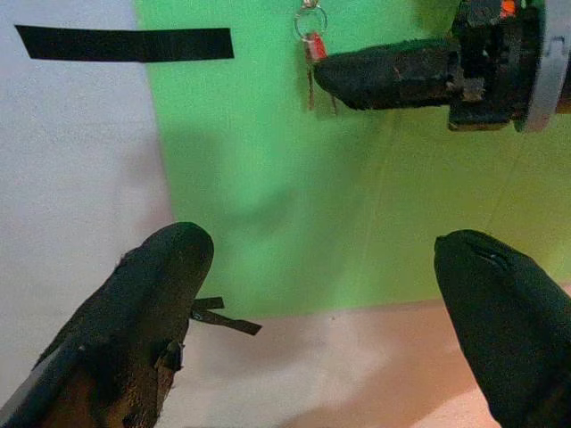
Q: How far does the point at (235, 34) lie from the point of view of this shot, in millimetres? A rough figure will do.
A: 218 mm
Q: What's the distance from my viewpoint to the point at (275, 415), in millimetres? A rough figure will do.
A: 507 mm
Q: i need the depth for the point at (235, 41)
Give it in millimetres. A rough figure will do.
A: 221 mm
Q: Which is nearest the camera out of the point at (301, 197) and the point at (163, 283)?
A: the point at (163, 283)
Q: I want the one farther from the camera, the point at (209, 242) or the point at (62, 298).
A: the point at (62, 298)
Q: distance from the point at (301, 197) to the point at (235, 34), in millimetres? A rough figure will do.
A: 129 mm
